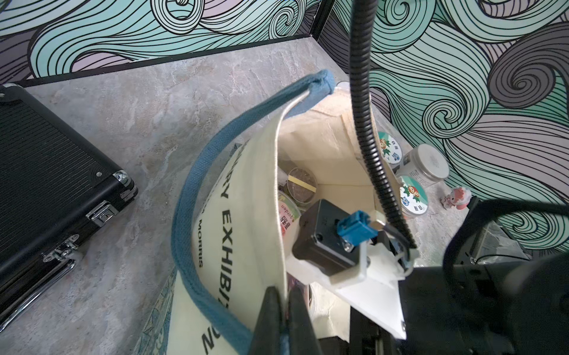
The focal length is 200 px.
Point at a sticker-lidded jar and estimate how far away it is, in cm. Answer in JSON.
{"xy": [413, 195], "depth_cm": 39.2}
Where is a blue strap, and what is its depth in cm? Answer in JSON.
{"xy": [319, 83], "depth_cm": 13.8}
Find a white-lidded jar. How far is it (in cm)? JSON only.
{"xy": [423, 165], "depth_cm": 42.0}
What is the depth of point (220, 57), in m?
0.51
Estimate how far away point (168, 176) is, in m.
0.35
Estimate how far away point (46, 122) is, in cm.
26.2
